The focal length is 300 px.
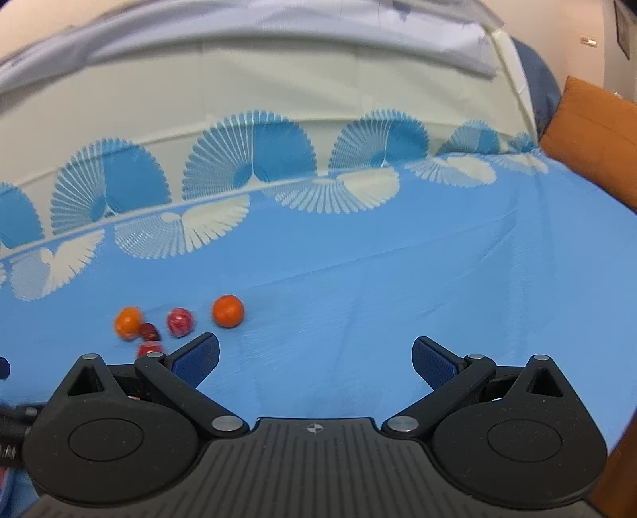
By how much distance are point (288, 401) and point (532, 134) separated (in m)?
1.13

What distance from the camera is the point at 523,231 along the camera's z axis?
424 millimetres

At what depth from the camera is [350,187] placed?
1.824 ft

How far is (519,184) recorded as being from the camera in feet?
1.87

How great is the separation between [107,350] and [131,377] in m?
0.29

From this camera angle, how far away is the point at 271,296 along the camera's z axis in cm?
34.9

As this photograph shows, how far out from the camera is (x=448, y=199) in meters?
0.52

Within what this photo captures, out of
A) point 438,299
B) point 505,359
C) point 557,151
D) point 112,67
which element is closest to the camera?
point 505,359

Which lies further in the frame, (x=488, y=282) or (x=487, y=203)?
(x=487, y=203)

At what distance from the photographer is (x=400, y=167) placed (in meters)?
0.62

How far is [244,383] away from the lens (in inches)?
10.24

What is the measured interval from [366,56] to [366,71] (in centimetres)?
3.6

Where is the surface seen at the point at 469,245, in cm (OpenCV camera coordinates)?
(23.1, -3.3, 40.6)

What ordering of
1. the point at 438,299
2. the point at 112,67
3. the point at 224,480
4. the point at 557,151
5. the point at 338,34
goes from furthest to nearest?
the point at 557,151 → the point at 338,34 → the point at 112,67 → the point at 438,299 → the point at 224,480

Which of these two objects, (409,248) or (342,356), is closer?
(342,356)

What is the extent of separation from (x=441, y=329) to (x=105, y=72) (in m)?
0.68

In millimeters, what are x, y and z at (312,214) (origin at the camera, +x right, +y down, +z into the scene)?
(-6, -87, 487)

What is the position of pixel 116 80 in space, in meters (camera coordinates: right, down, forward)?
(-0.374, -0.348, 0.377)

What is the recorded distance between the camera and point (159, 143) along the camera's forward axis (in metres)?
0.47

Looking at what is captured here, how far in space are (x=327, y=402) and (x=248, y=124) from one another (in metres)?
0.50

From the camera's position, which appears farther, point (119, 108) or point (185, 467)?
point (119, 108)

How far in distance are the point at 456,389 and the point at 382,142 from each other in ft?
2.11

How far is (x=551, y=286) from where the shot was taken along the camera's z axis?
1.050ft
